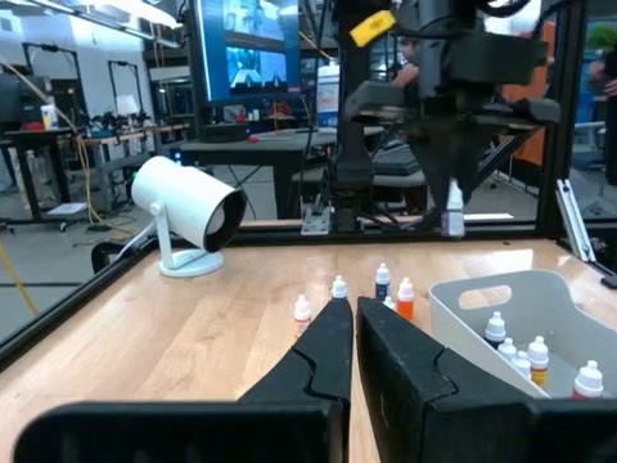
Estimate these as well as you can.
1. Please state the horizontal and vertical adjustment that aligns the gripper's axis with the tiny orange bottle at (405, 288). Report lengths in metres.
The alignment correction needed for the tiny orange bottle at (405, 288) in the tool frame is 0.099 metres right and 0.169 metres down.
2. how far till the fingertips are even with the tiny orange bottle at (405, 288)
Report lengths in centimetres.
The tiny orange bottle at (405, 288) is 34.0 centimetres ahead.
